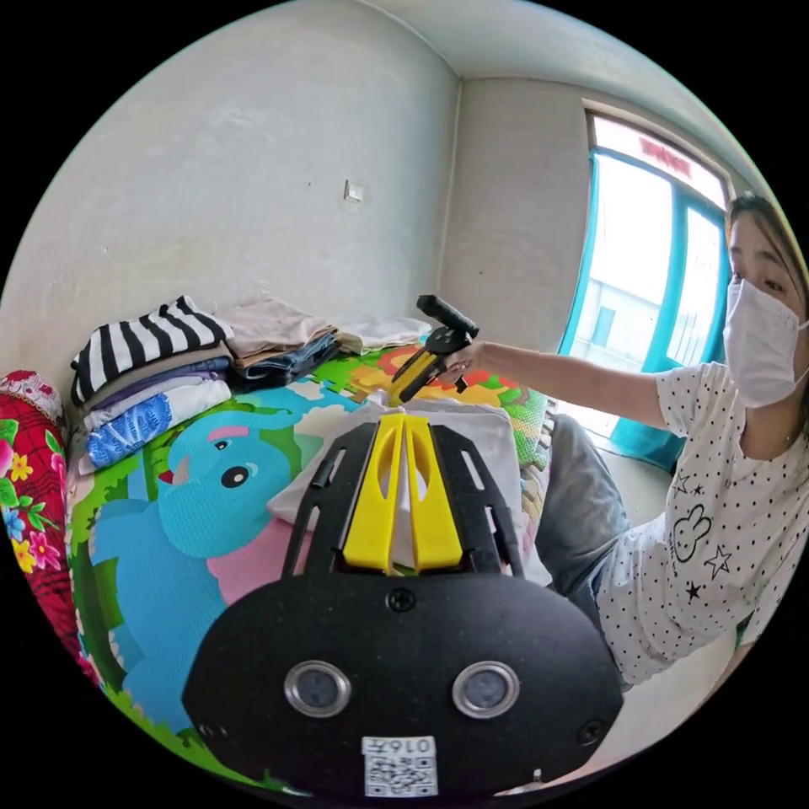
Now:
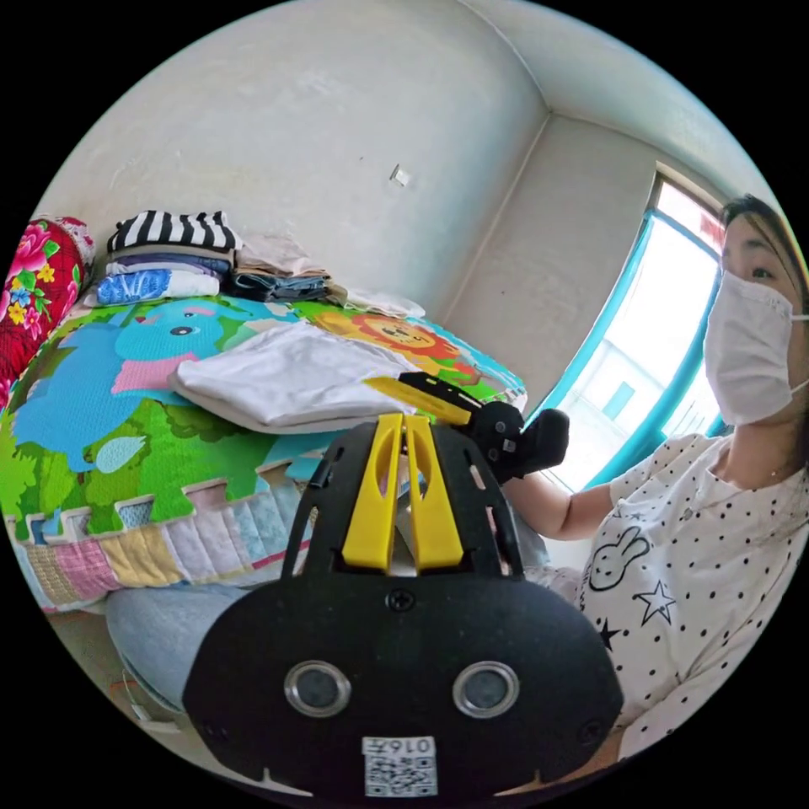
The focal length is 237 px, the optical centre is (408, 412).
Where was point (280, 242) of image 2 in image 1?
[261, 306]
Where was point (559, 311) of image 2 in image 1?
[542, 274]
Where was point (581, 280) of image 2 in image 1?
[552, 237]
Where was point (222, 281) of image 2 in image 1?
[226, 380]
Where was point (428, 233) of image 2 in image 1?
[395, 240]
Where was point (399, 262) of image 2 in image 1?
[378, 280]
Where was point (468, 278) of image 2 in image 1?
[441, 268]
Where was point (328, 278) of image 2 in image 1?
[336, 331]
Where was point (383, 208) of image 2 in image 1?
[347, 231]
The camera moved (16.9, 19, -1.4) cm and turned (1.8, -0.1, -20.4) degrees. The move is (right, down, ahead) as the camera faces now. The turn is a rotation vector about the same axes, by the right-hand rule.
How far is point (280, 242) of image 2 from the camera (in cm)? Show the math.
In image 1: (261, 306)
Lens distortion: too large to triangulate
Estimated depth ≈ 78.2 cm
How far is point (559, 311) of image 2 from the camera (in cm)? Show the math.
In image 1: (542, 274)
Lens distortion: too large to triangulate
Estimated depth ≈ 156.1 cm
